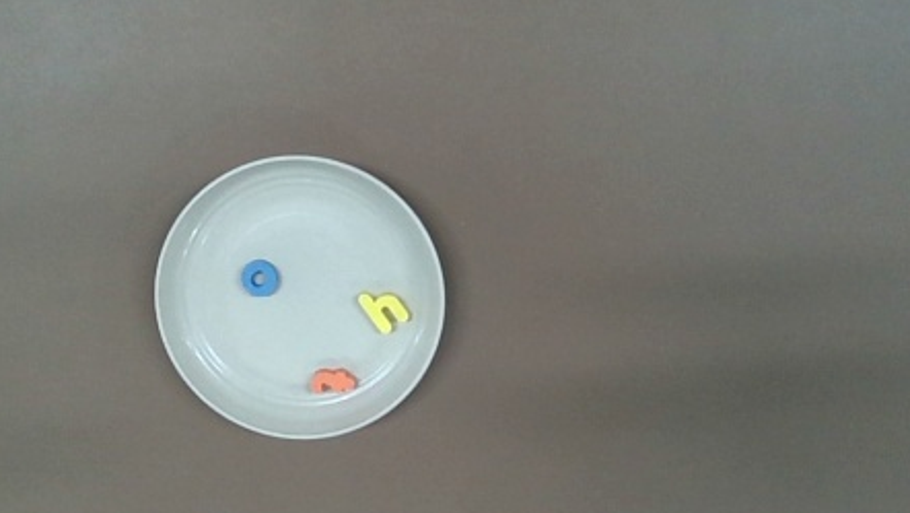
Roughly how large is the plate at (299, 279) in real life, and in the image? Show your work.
Physical span ≈ 19.9 cm
Edges: (155, 297), (443, 297)
Apparent span = 443 - 155 = 288 px
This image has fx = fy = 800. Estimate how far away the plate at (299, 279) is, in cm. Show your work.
Depth = focal length × physical span / apparent span = 800 × 19.9 / 288 = 55.3 cm
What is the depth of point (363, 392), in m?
0.574
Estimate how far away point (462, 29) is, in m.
0.527
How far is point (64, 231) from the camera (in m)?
0.568
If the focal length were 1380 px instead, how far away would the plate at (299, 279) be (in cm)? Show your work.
Depth = focal length × physical span / apparent span = 1380 × 19.9 / 288 = 95.4 cm
